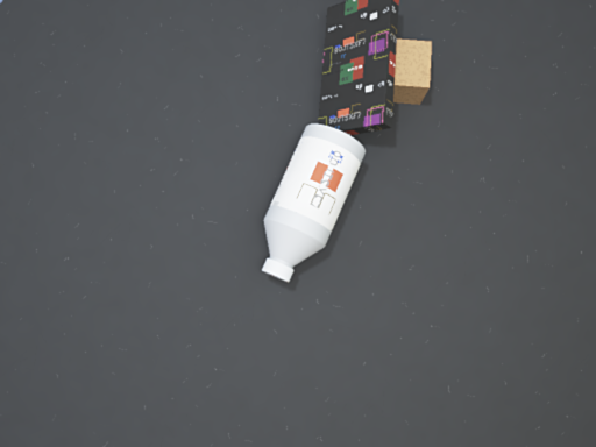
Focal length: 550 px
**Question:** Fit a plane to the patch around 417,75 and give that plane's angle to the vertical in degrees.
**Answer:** 90

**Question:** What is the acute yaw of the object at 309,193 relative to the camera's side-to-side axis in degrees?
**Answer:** 66

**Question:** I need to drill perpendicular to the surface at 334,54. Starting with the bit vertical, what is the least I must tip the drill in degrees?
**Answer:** 39

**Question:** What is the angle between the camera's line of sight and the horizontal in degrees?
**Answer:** 80

